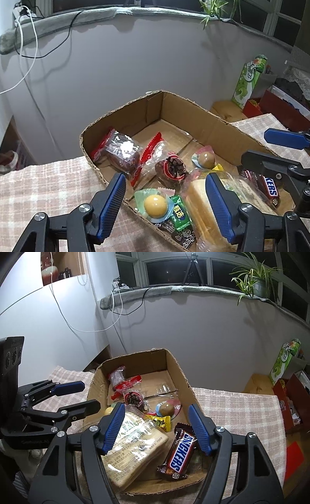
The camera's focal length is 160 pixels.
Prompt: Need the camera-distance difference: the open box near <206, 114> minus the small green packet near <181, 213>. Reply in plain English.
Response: The gap is 0.076m.

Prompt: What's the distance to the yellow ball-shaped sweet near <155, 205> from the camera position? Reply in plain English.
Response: The depth is 0.157m.

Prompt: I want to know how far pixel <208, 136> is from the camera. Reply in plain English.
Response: It's 0.246m away.

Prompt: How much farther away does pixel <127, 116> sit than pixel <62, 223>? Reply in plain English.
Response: Pixel <127, 116> sits 0.171m further back.

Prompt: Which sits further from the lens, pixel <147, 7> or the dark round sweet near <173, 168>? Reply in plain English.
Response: Looks like pixel <147, 7>.

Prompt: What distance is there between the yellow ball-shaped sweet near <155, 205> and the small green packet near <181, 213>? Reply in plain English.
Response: They're about 0.031m apart.

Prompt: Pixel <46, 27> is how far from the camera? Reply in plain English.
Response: The depth is 0.347m.

